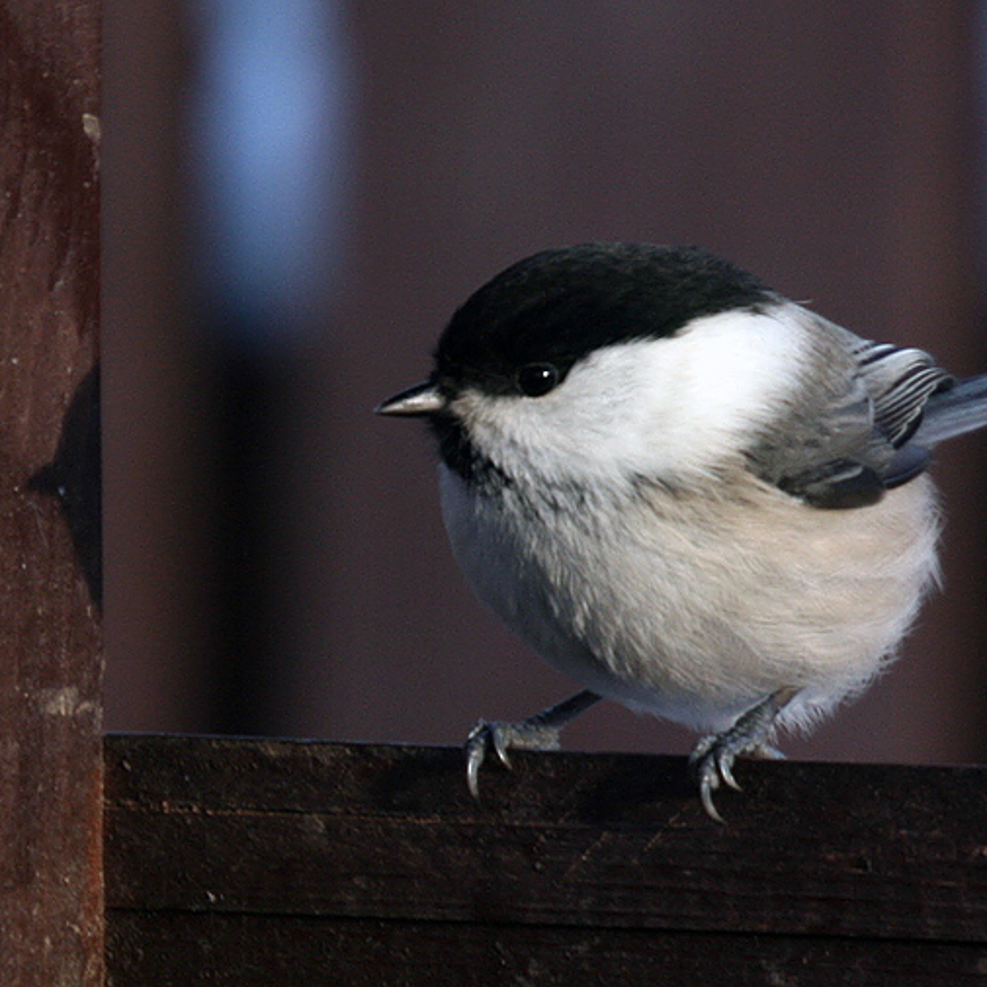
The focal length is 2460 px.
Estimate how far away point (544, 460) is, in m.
0.299
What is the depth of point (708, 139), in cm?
39.3
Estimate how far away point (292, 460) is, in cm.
41.8
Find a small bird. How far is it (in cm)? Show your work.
Position in the image: (698, 489)
Endpoints: (382, 413), (939, 524)
Apparent size = √((939 - 382)² + (524 - 413)²) = 568 px
True size ≈ 7.0 cm
Depth = focal length · true size / apparent size = 2460 · 7.0 / 568 = 30.3 cm
